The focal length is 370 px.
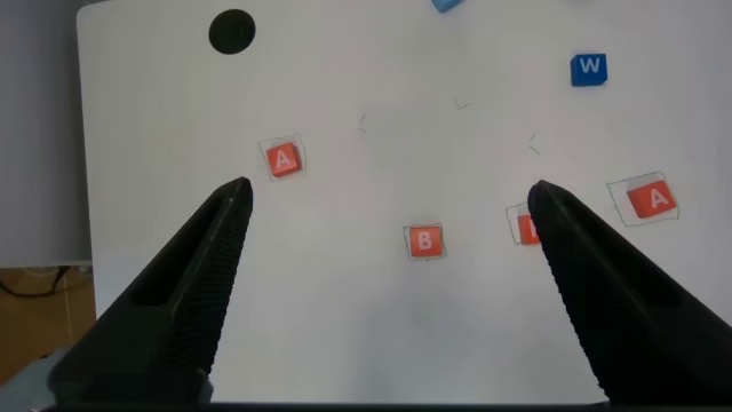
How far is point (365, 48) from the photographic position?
0.425 m

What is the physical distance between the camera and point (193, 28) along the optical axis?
17.70 inches

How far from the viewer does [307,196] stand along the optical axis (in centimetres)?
41.0

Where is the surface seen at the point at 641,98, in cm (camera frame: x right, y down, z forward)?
(30.1, -11.3, 38.9)

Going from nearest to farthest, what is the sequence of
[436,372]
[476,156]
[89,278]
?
[436,372] < [476,156] < [89,278]

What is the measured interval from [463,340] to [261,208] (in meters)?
0.257

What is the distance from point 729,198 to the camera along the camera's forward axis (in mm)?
370

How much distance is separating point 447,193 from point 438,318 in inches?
5.14

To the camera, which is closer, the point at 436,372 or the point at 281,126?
the point at 436,372

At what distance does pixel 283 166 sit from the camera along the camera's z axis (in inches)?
15.80

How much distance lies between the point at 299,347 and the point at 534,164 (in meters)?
0.316

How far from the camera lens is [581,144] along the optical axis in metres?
0.389

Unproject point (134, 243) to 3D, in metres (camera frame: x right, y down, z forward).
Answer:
(-0.259, 0.044, 0.423)

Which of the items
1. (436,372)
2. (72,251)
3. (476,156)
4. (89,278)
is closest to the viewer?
(436,372)

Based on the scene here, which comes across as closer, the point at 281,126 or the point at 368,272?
the point at 368,272

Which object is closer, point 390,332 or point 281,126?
point 390,332

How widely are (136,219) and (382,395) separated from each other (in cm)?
33.8

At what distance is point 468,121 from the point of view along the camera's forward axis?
40.3 centimetres

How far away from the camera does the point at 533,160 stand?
0.392 m

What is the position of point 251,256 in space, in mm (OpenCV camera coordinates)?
(-119, 57, 408)

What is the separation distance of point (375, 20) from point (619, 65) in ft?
0.892

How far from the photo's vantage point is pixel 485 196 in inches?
15.43

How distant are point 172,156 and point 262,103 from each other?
123 millimetres
